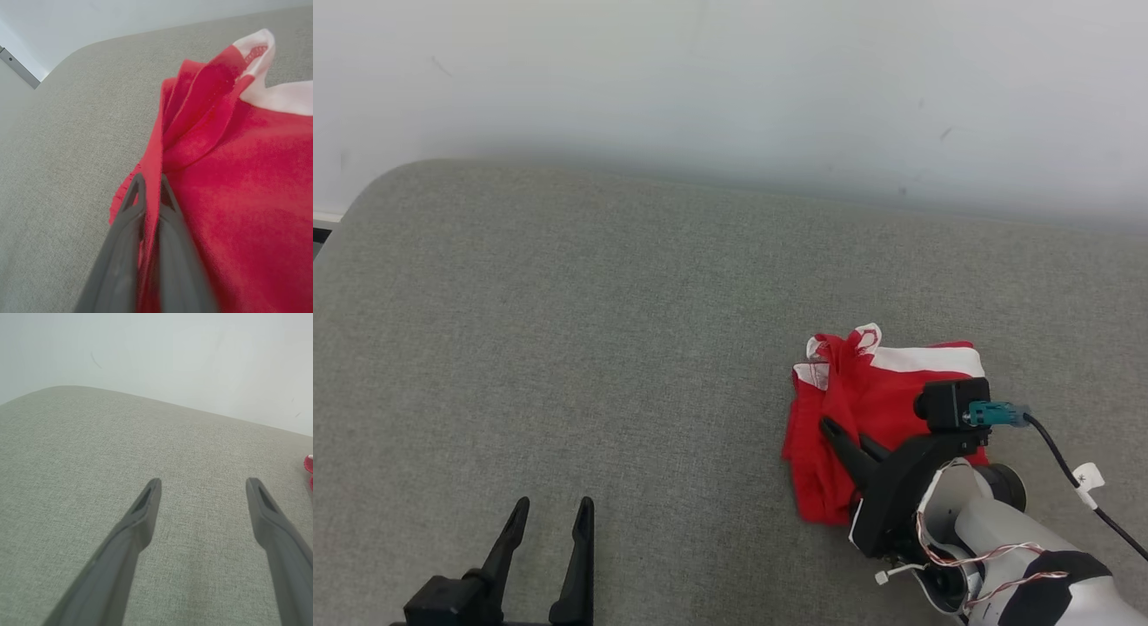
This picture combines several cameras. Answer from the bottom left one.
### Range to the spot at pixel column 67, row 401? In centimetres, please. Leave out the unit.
40.2

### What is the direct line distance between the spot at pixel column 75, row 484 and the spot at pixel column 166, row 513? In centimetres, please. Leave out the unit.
9.8

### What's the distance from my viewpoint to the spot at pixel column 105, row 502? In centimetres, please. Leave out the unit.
21.2

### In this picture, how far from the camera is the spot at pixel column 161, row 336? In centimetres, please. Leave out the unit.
54.1

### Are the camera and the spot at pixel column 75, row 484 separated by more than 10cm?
Yes.

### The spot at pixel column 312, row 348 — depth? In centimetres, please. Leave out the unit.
45.8

